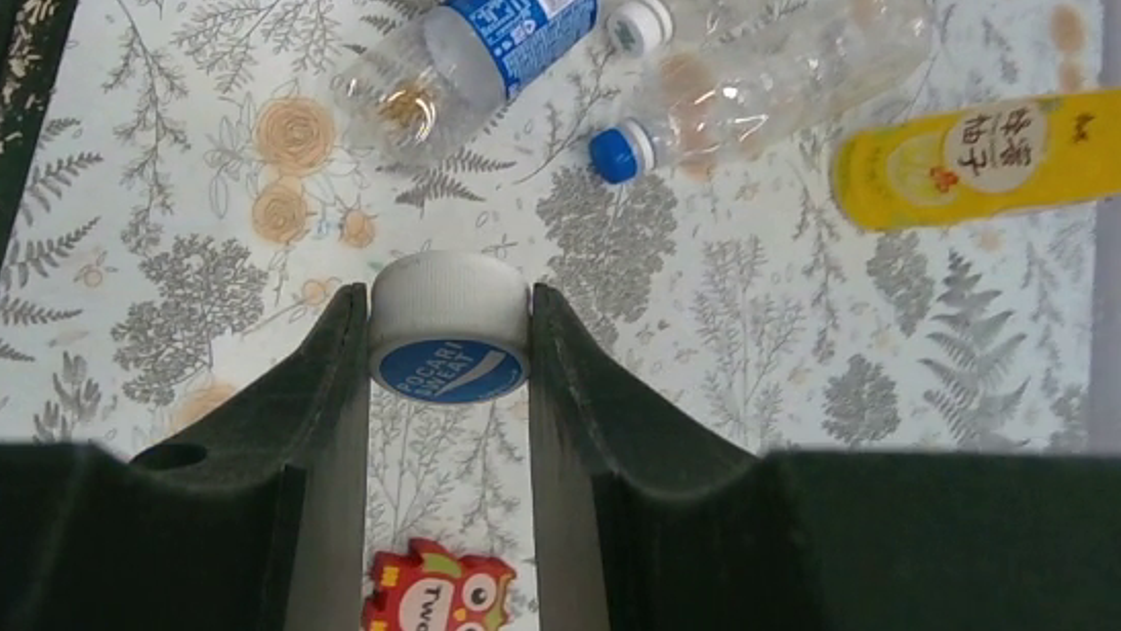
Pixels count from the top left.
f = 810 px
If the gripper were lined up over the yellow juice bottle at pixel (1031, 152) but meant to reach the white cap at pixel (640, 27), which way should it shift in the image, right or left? left
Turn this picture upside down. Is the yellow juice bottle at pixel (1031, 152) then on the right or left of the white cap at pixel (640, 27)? left
